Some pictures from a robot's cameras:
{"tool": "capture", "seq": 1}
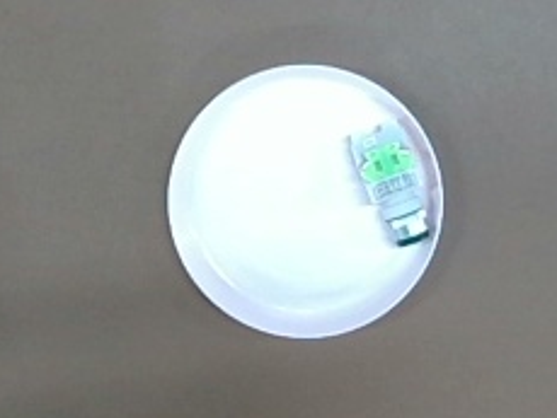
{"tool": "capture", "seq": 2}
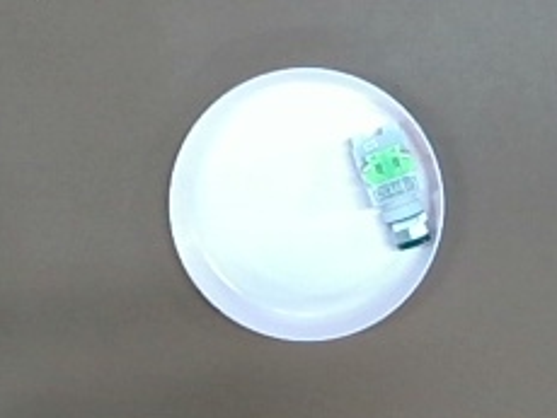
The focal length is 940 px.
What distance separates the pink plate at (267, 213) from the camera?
64 cm
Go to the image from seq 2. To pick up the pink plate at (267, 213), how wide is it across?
18 cm
